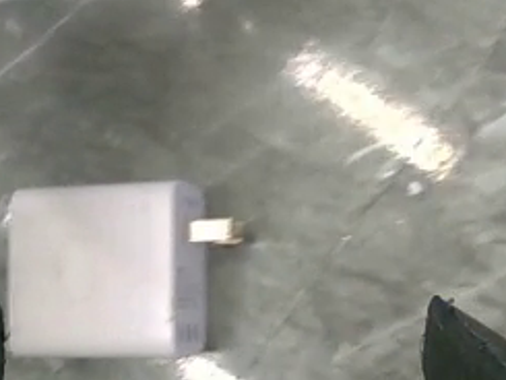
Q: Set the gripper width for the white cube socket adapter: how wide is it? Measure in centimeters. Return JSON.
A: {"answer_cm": 6.2}
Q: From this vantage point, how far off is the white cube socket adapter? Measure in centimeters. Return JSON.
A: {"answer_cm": 24.6}
